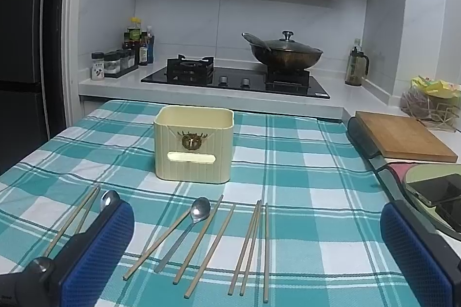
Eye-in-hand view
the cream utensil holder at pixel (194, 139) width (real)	16 centimetres
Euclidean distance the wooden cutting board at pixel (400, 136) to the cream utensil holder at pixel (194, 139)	52 centimetres
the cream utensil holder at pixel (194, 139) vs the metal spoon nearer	The metal spoon
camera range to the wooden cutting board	72 centimetres
